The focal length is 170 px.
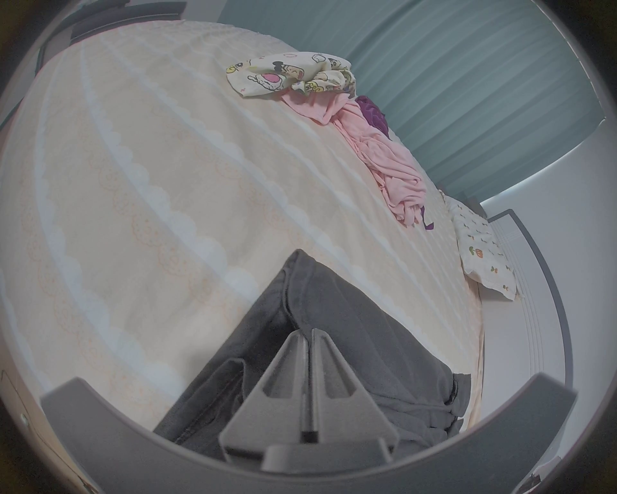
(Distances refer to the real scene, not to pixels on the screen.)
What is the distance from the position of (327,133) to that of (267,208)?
0.217 m

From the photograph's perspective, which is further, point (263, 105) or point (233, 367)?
point (263, 105)

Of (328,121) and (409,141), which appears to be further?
(409,141)

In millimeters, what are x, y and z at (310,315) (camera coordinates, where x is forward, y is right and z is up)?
(110, 2, -47)

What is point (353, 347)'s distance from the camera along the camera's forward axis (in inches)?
4.55

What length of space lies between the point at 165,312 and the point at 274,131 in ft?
0.712

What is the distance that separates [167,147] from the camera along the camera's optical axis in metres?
0.102

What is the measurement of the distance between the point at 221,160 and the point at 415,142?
1.536m

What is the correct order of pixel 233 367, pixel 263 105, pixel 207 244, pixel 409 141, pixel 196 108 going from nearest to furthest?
pixel 233 367 < pixel 207 244 < pixel 196 108 < pixel 263 105 < pixel 409 141

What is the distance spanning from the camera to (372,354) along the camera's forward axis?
121 millimetres

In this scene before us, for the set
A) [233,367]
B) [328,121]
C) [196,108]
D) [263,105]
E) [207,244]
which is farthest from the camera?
[328,121]

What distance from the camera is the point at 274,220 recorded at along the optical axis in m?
0.137

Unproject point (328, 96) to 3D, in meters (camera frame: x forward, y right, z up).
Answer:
(0.253, 0.040, 0.293)

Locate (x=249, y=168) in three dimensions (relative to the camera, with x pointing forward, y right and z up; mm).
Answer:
(140, -53, 73)

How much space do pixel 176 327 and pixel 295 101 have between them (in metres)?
0.345

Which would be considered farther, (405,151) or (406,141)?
(406,141)

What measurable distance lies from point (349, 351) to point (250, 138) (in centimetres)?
22.2

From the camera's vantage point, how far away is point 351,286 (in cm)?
13.8

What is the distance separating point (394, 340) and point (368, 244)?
11.2 centimetres

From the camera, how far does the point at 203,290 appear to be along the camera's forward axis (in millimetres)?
92

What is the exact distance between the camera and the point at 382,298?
178mm

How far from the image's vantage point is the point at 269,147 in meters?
0.166

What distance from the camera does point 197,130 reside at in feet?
0.401
